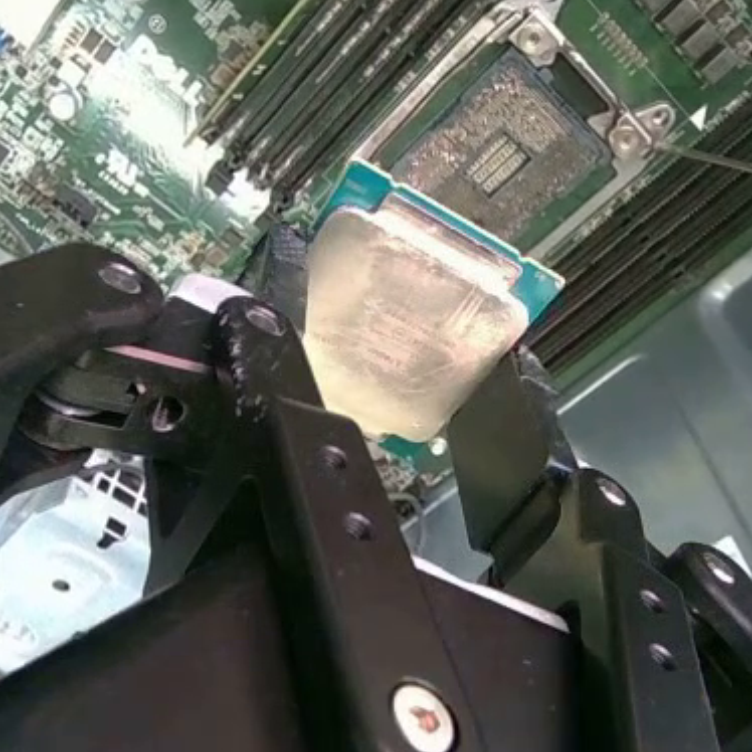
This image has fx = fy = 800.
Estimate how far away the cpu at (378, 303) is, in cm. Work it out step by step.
Real size: about 4.0 cm
Opposite edges: (305, 261), (488, 367)
Apparent size = sqrt((488 - 305)^2 + (367 - 261)^2) = 211 px
Distance from the camera = focal length * real size / apparent size = 800 * 4.0 / 211 = 15.2 cm
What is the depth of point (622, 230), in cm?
27.7
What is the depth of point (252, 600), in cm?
7.3
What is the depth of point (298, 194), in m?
0.276
